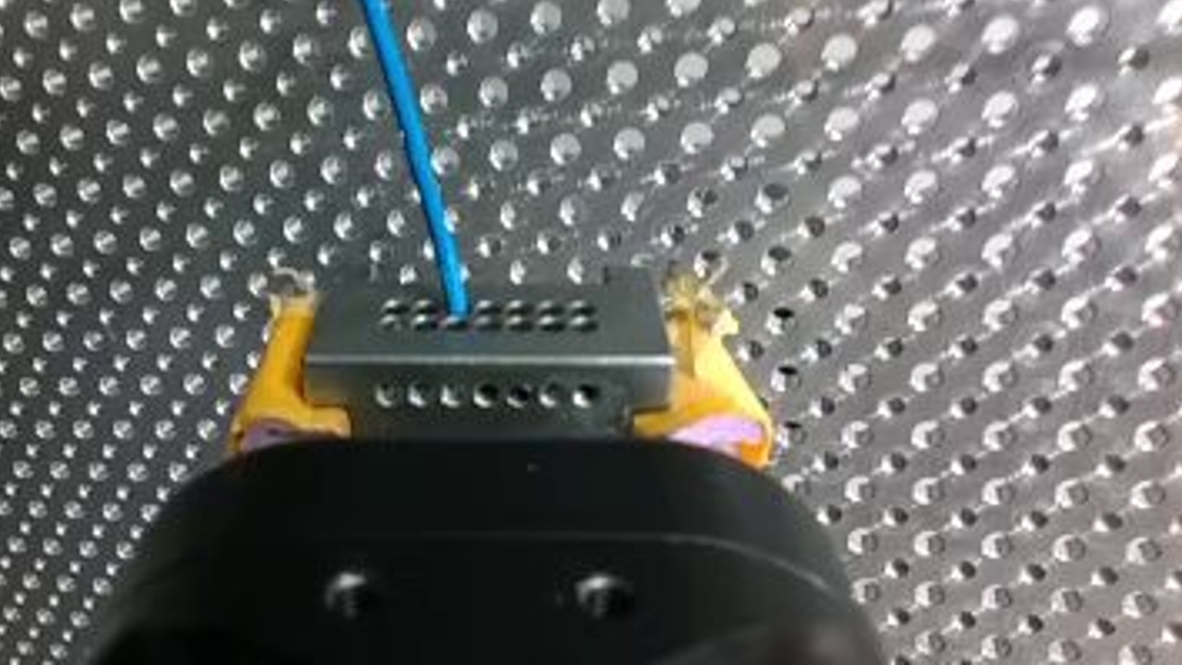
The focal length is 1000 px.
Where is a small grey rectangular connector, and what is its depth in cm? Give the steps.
Position in the image: (532, 369)
Endpoints: (305, 362), (668, 350)
Apparent size = sqrt((668 - 305)^2 + (362 - 350)^2) = 363 px
Physical size ≈ 4.3 cm
Distance from the camera = focal length * physical size / apparent size = 1000 * 4.3 / 363 = 11.8 cm
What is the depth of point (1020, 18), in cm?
26.1
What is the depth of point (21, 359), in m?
0.414
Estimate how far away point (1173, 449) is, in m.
0.291
